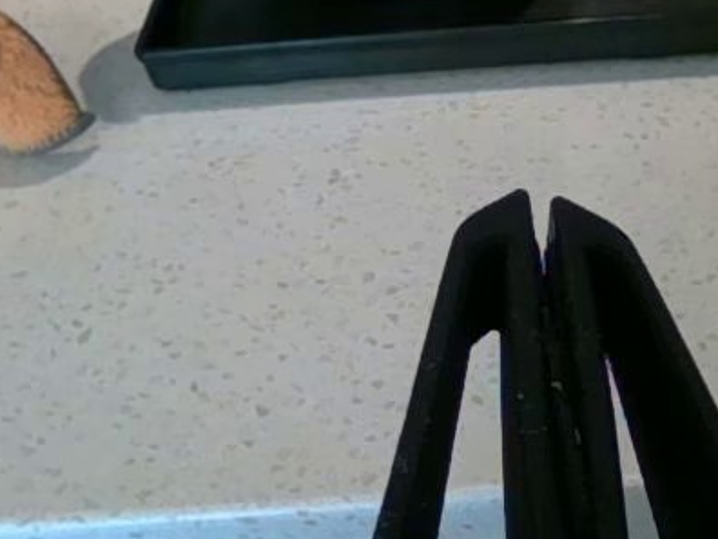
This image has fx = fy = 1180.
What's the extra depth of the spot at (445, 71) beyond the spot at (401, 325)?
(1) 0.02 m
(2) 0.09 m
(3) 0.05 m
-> 2
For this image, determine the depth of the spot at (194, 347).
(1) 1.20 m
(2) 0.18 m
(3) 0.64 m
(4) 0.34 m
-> 4
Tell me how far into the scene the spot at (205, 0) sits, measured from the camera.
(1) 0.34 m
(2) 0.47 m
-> 2
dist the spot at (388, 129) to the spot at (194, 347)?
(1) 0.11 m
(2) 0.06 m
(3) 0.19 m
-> 1
